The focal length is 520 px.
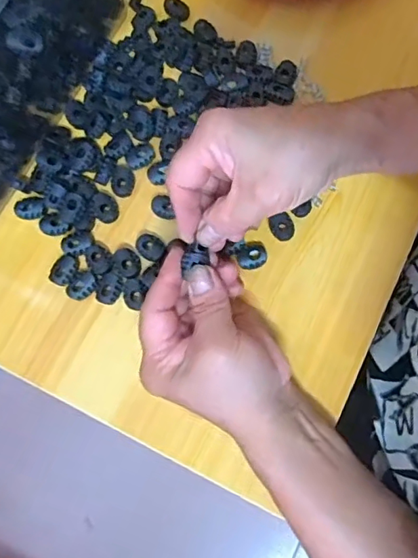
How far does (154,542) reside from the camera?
2.890 feet

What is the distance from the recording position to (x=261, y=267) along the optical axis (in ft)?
1.224

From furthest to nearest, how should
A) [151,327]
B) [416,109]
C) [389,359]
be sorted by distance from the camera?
1. [389,359]
2. [151,327]
3. [416,109]

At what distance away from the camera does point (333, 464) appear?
0.318 m

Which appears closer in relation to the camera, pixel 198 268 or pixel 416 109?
pixel 416 109

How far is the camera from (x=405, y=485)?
13.28 inches

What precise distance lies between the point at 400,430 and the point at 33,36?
360mm

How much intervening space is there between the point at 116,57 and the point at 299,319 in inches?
10.04

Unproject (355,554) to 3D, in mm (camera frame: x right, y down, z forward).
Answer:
(86, 155, 304)

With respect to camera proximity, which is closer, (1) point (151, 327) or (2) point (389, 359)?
(1) point (151, 327)

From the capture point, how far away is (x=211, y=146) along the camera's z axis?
0.279m

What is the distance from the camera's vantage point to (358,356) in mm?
369

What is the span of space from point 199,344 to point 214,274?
0.142 feet

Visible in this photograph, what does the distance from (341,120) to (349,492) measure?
219 mm

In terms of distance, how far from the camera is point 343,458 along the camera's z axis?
324 millimetres

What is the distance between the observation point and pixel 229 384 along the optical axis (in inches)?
11.72

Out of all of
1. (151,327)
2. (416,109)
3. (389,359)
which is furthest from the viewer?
(389,359)

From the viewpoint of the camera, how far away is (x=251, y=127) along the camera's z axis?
26.7 centimetres

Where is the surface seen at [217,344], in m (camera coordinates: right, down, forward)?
(0.007, 0.035, 0.297)

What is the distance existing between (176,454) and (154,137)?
9.04 inches

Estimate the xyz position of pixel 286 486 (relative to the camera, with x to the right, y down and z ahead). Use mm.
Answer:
(47, 118, 310)
